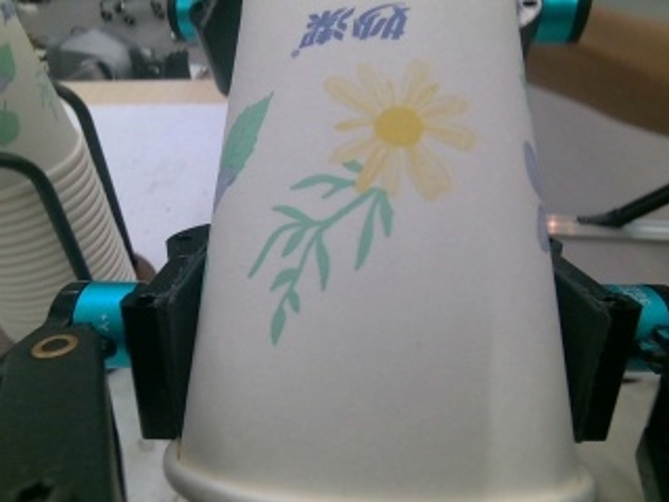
Estimate the camera's range to the spot at pixel [168, 61]. [centimeters] Roughly is fine.
Answer: 186 cm
depth from camera for the spot at pixel [157, 195]
[centimeters] Roughly is fine.
Answer: 37 cm
Depth-wise, the spot at pixel [262, 434] or the spot at pixel [649, 277]: which comes first?
Answer: the spot at pixel [262, 434]
How far is the spot at pixel [371, 147] from me, looking through this camera? [centimeters] Roughly is fine.
Answer: 7 cm
Find the depth of the spot at pixel [153, 235]. [centimeters] Roughly is fine.
Answer: 33 cm
